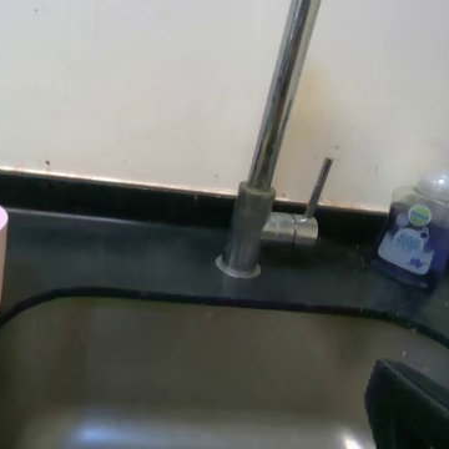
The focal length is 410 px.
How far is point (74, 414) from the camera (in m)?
0.397
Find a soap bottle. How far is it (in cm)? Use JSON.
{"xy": [429, 217], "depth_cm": 42.3}
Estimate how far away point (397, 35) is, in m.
0.427
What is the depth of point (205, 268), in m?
0.423
